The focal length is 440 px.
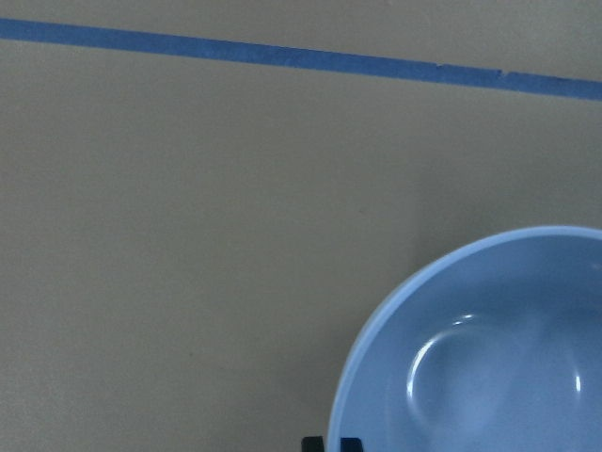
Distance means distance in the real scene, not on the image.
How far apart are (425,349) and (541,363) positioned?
5.1 centimetres

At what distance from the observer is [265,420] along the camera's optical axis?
8.17 inches

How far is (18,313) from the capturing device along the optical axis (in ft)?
0.672

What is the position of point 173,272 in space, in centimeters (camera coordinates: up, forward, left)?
(-2.1, 20.8, 6.1)

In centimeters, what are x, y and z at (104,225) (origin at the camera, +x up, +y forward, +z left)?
(0.1, 20.7, 9.3)

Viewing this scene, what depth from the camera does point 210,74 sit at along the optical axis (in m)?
0.210

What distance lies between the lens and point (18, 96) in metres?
0.207

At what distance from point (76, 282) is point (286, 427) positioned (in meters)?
0.121

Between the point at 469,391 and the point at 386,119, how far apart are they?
0.131 metres

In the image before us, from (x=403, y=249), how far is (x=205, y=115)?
115mm

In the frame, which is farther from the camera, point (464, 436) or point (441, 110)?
point (441, 110)

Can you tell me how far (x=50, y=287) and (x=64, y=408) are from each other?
0.057 meters

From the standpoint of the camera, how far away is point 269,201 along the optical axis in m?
0.210

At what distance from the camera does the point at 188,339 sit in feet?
0.680

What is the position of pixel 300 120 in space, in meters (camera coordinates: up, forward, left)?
(0.052, 0.211, 0.000)

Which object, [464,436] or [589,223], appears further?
[589,223]

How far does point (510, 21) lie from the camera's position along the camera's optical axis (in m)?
0.216

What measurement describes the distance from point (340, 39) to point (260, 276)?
12.1 centimetres

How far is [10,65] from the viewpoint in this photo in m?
0.207

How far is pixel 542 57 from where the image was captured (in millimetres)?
216
